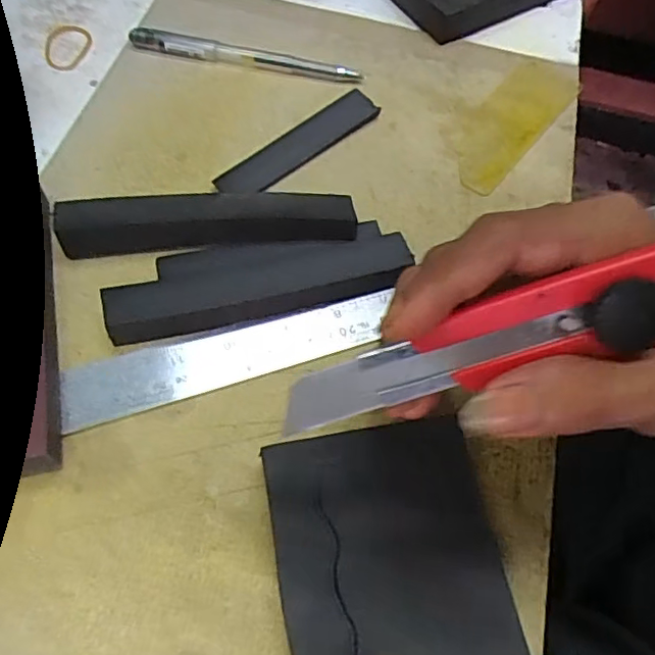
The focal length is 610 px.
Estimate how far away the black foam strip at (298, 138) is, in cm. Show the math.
Edges: (225, 193), (370, 100)
Real size across the line of sight ≈ 9.8 cm
Apparent size = √((370 - 225)² + (193 - 100)²) = 172 px
Depth = focal length · real size / apparent size = 610 · 9.8 / 172 = 34.8 cm
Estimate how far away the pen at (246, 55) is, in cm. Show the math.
Edges: (128, 35), (362, 80)
Real size across the line of sight ≈ 14.9 cm
Apparent size = √((362 - 128)² + (80 - 35)²) = 238 px
Depth = focal length · real size / apparent size = 610 · 14.9 / 238 = 38.2 cm
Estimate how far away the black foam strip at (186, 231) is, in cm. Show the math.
Edges: (54, 231), (354, 208)
Real size across the line of sight ≈ 15.1 cm
Apparent size = √((354 - 54)² + (231 - 208)²) = 301 px
Depth = focal length · real size / apparent size = 610 · 15.1 / 301 = 30.6 cm
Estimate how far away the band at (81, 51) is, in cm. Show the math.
Edges: (44, 46), (92, 46)
Real size across the line of sight ≈ 3.0 cm
Apparent size = 92 - 44 = 48 px
Depth = focal length · real size / apparent size = 610 · 3.0 / 48 = 38.1 cm
